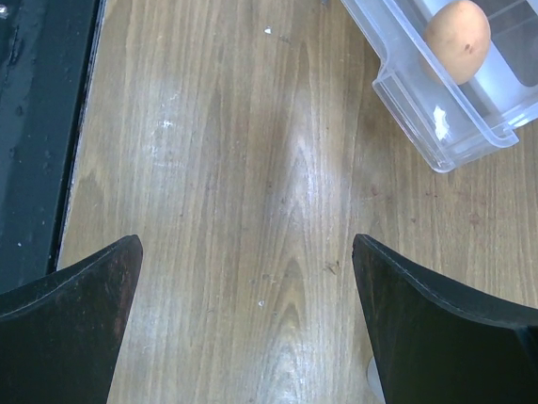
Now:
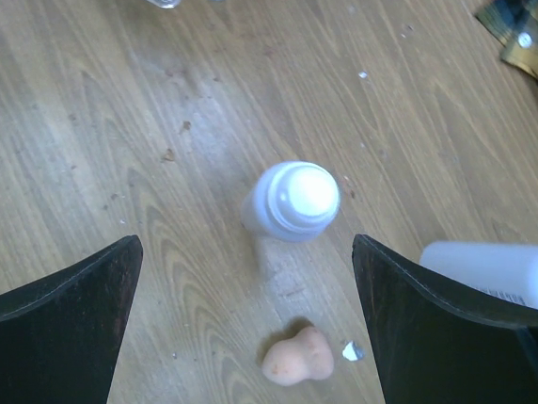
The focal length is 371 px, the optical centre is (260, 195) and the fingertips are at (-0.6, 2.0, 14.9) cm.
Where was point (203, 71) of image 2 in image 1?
[406, 206]
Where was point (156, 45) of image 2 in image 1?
[376, 160]
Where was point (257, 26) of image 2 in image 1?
[476, 191]
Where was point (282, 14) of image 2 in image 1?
[506, 192]
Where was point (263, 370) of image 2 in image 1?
out of view
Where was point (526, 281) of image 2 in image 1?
out of view
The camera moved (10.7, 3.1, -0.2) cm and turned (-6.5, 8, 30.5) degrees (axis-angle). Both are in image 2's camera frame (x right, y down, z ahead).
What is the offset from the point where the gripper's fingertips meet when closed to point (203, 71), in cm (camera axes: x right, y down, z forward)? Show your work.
Match in image 1: (406, 206)
Lens distortion: small
Without the rotation = (406, 206) rotated by (6.5, -8, -30.5) degrees = (328, 106)
Disparity in x = 328 - 203 = 125 px
Pixels from centre = 328 - 260 = 68 px
Depth = (focal length × move right - pixels from centre × move ahead) / disparity = (371 × 10.7 - 68 × (-0.2)) / 125 = (3969.7 - (-13.6)) / 125 = 3983.3 / 125 = 31.9 cm
Right of the camera = (x - centre x) × depth / focal length = (203 - 260) × 31.9 / 371 = -4.9 cm
Down from the camera = (y - centre y) × depth / focal length = (71 - 195) × 31.9 / 371 = -10.7 cm
Offset = (right, down, depth) - fingertips = (-4.9, -10.7, 31.9) - (-0.6, 2.0, 14.9) = (-4.3, -12.7, 17.0) cm
If I closed now, would that point be between the fingertips? no
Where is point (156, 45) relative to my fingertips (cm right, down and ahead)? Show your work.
Match in image 1: (376, 160)
Lens distortion: small
Without the rotation = (376, 160) rotated by (6.5, -8, -30.5) degrees = (281, 79)
Disparity in x = 281 - 156 = 125 px
Pixels from centre = 281 - 260 = 21 px
Depth = (focal length × move right - pixels from centre × move ahead) / disparity = (371 × 10.7 - 21 × (-0.2)) / 125 = (3969.7 - (-4.2)) / 125 = 3973.9 / 125 = 31.8 cm
Right of the camera = (x - centre x) × depth / focal length = (156 - 260) × 31.8 / 371 = -8.9 cm
Down from the camera = (y - centre y) × depth / focal length = (45 - 195) × 31.8 / 371 = -12.9 cm
Offset = (right, down, depth) - fingertips = (-8.9, -12.9, 31.8) - (-0.6, 2.0, 14.9) = (-8.3, -14.9, 16.9) cm
If I closed now, would that point be between the fingertips? no
